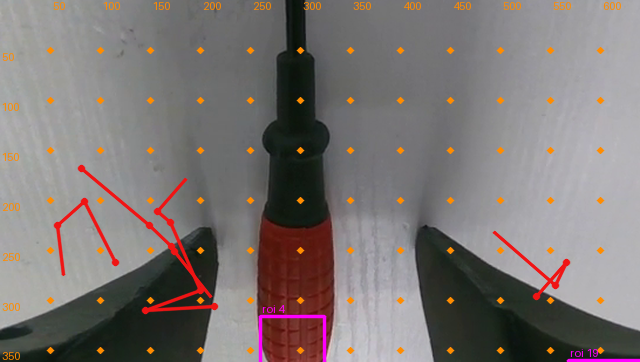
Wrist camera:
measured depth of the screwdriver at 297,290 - 13.6 centimeters
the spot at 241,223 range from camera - 14.8 centimeters
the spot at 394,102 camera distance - 12.8 centimeters
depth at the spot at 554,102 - 12.8 centimeters
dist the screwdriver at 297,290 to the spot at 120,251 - 5.9 centimeters
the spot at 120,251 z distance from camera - 15.4 centimeters
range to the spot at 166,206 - 14.5 centimeters
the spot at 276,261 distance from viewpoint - 13.3 centimeters
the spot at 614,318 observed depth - 17.1 centimeters
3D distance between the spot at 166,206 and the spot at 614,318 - 15.2 centimeters
